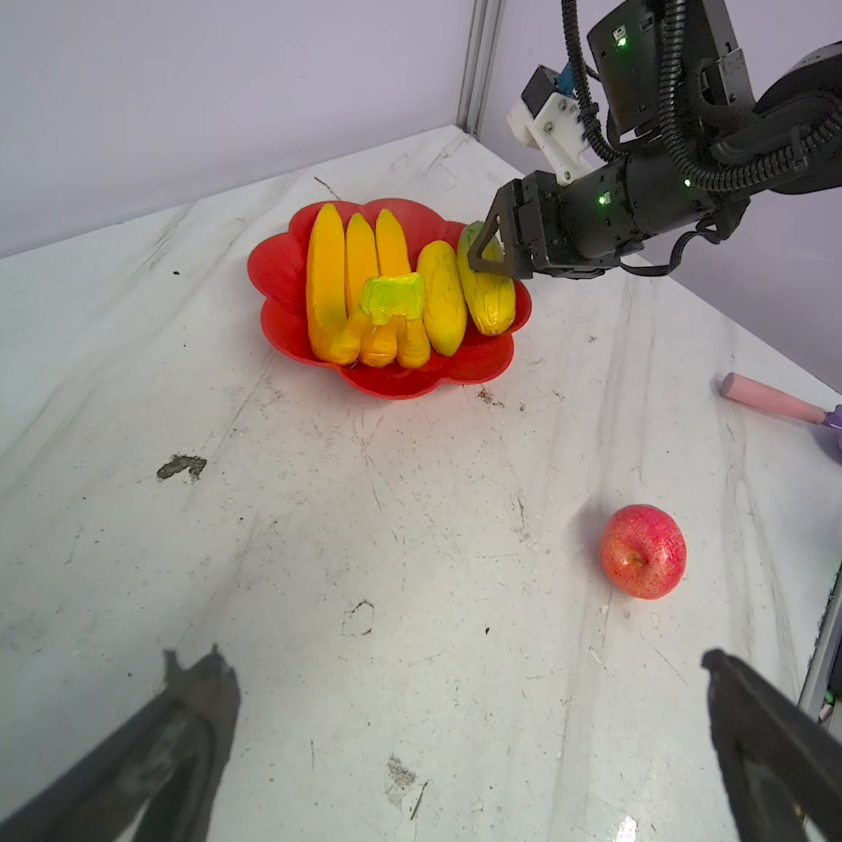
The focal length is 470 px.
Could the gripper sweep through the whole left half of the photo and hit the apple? No.
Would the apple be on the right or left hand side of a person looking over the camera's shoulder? Right.
